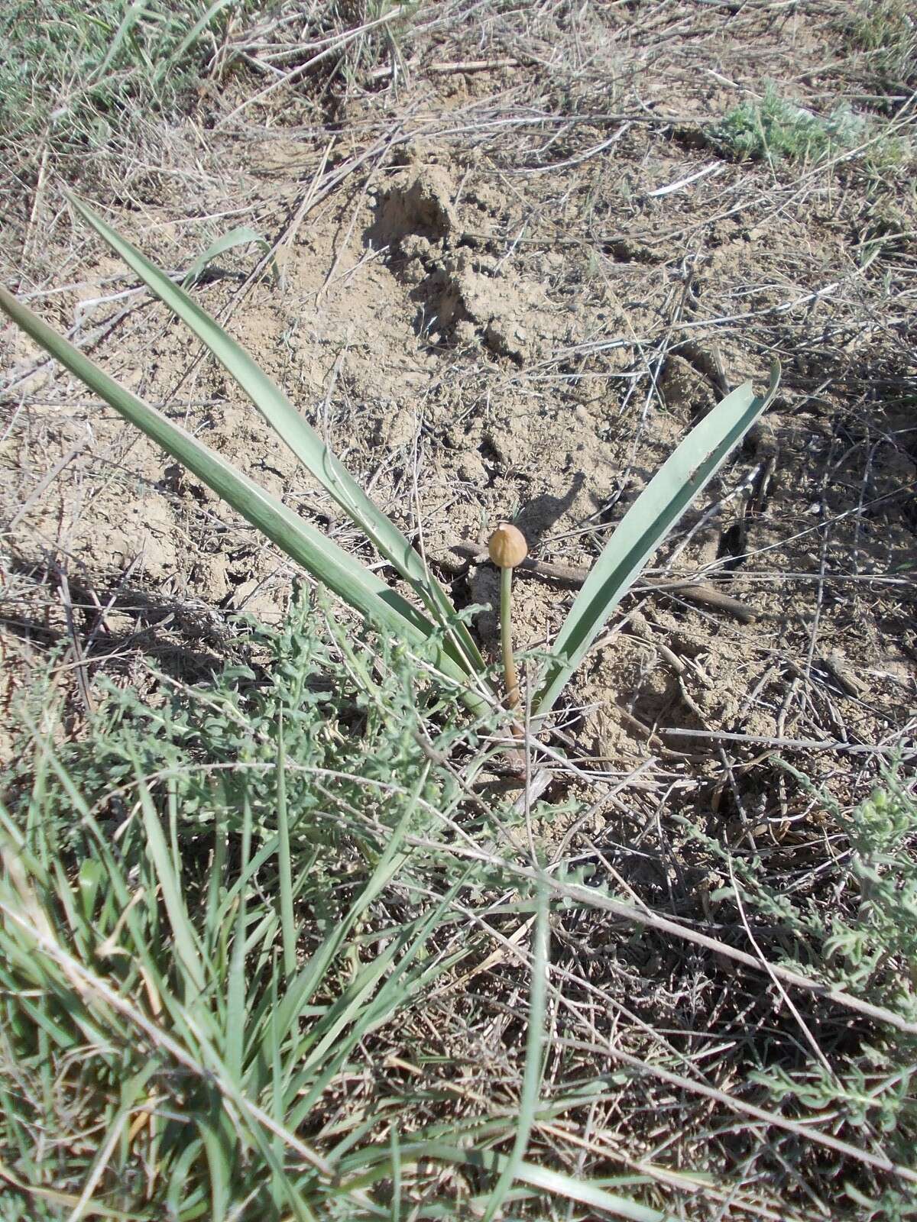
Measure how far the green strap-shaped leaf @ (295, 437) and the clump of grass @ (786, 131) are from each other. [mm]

429mm or so.

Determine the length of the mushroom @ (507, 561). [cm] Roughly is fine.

It measures roughly 8cm.

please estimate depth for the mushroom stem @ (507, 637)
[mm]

Somewhere near 497mm.

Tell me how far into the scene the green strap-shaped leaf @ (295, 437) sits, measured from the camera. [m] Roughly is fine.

It's about 0.50m away.

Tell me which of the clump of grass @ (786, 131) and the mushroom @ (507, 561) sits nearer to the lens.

The mushroom is nearer.

